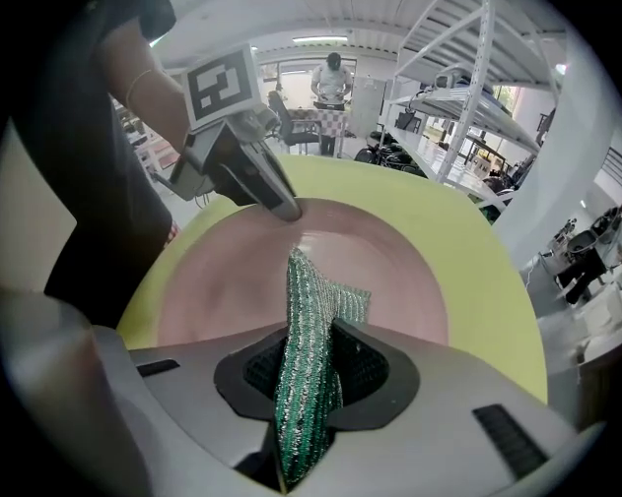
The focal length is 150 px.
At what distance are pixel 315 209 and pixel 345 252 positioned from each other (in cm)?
6.9

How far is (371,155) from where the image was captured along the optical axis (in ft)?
5.16

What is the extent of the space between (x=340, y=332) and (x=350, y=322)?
11 millimetres

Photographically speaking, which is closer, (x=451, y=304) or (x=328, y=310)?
(x=328, y=310)

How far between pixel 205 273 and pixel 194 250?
27mm

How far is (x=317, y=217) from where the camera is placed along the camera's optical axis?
0.19 m

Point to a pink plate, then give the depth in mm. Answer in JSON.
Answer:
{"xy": [241, 278], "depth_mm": 155}

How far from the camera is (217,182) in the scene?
0.14 meters

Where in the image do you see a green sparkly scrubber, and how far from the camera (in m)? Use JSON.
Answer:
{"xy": [311, 323], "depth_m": 0.084}

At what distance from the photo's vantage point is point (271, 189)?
0.469 feet

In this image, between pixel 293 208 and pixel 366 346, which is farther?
pixel 293 208

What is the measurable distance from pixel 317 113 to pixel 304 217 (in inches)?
83.08

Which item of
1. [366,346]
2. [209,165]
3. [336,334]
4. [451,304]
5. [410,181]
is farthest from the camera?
[410,181]

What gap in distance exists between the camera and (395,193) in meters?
0.28

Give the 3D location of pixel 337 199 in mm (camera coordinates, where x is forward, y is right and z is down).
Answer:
(259, 48, -89)

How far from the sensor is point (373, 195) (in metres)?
0.27

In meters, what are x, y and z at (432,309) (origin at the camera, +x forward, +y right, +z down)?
(0.101, 0.104, 0.053)

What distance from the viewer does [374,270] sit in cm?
15.3

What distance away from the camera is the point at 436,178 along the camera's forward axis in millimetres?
525
